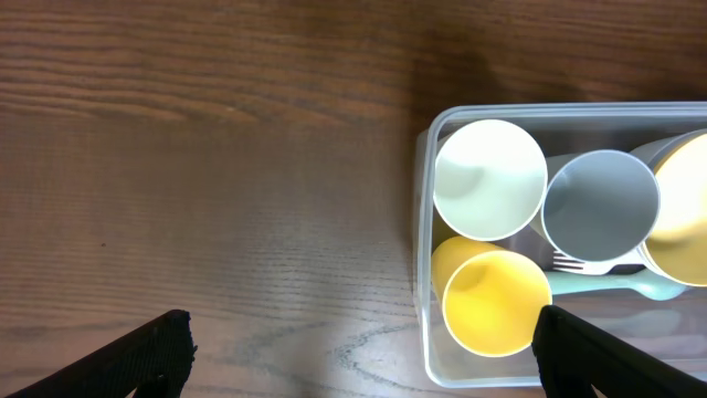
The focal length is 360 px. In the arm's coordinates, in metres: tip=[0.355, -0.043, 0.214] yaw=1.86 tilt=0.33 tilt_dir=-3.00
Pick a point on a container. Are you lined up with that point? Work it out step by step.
Container: at (661, 326)
Spot straight below the gripper: (342, 204)
Offset right in the picture ≈ 0.314 m
Offset up in the picture ≈ -0.123 m
Picture right, in the arm's axes = (cos(yaw), sin(yaw)) = (cos(1.86), sin(1.86)) = (-0.285, 0.958)
Picture up, in the arm's axes = (-sin(yaw), cos(yaw)) = (-0.958, -0.285)
Move = offset right × picture right + offset up × picture up = 0.314 × (-0.285, 0.958) + (-0.123) × (-0.958, -0.285) = (0.028, 0.336) m
New position = tip + move = (0.355, -0.043) + (0.028, 0.336) = (0.383, 0.293) m
Length of the move = √(0.028² + 0.336²) = 0.337 m
Lined up (within 0.02 m)? 0.337 ≥ 0.02, so no
